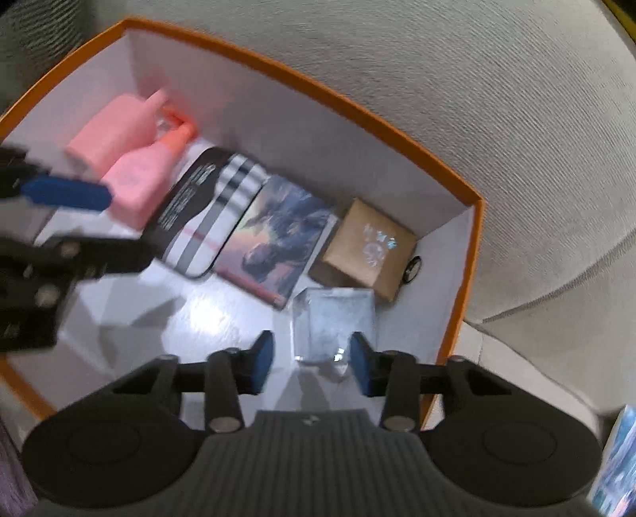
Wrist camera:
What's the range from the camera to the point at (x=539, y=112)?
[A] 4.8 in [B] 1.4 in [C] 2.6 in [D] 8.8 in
A

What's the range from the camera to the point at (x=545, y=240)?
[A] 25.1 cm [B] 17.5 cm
B

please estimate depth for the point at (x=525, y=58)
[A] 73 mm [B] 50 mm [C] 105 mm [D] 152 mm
C

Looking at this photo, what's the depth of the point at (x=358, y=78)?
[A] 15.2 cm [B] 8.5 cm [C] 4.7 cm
A

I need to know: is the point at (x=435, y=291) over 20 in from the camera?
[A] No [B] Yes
A

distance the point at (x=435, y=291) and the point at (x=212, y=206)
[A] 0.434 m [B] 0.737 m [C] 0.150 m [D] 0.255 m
C

